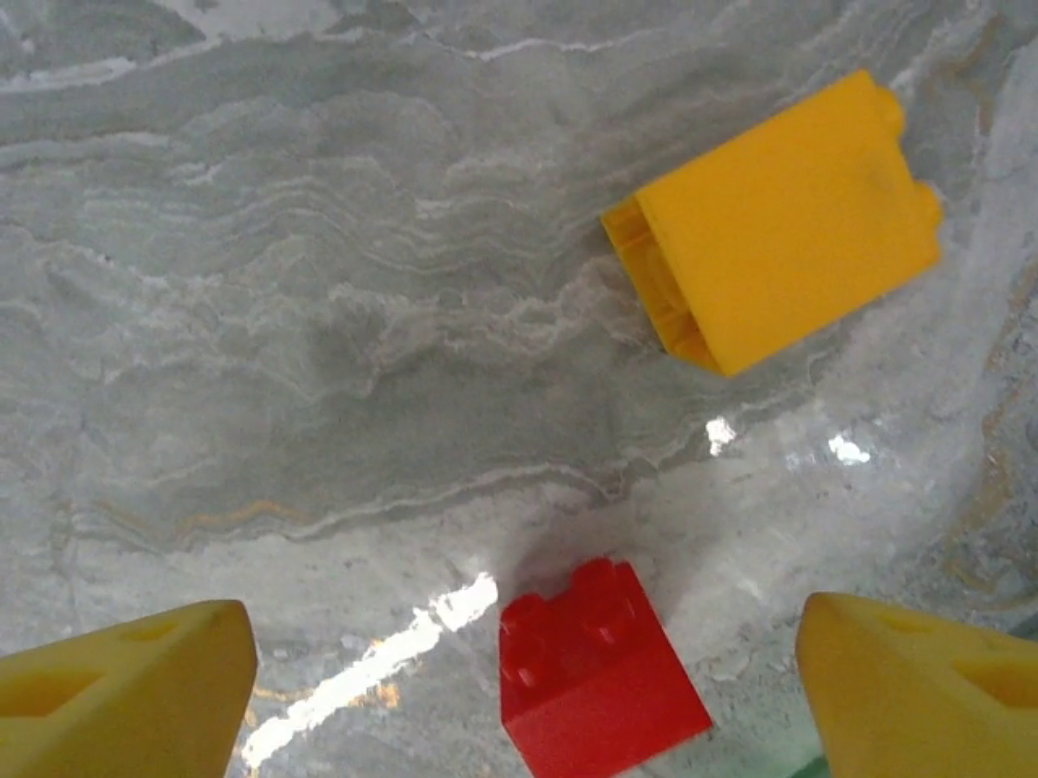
the orange-yellow block at (802,219) - width: 1.2 in
the small red lego at (600,696) observed depth: 4.2 in
depth reading for the orange-yellow block at (802,219): 3.7 in
the orange-yellow block at (802,219) major axis length: 1.9 in
line length the orange-yellow block at (802,219) to the small red lego at (600,696): 3.2 in
